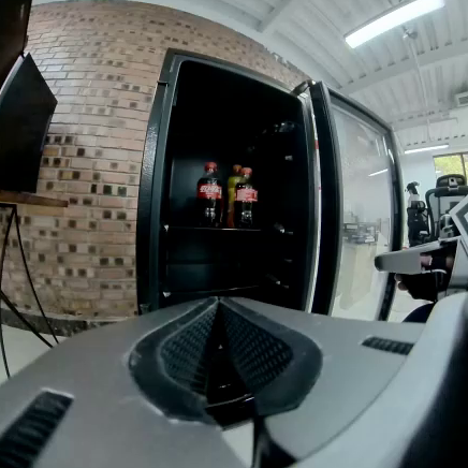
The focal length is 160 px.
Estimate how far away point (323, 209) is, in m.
0.312
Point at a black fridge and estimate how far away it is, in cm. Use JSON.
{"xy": [219, 112], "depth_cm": 39.3}
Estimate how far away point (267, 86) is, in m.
0.312
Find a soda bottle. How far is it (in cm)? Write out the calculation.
Position in the image: (246, 193)
Opposite edges: (242, 228), (249, 168)
Span in the image = sqrt((249 - 242)^2 + (228 - 168)^2) = 60 px
Real span ≈ 16.1 cm
Depth = focal length * real span / span in the image = 160 * 16.1 / 60 = 42.9 cm
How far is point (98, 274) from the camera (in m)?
0.699
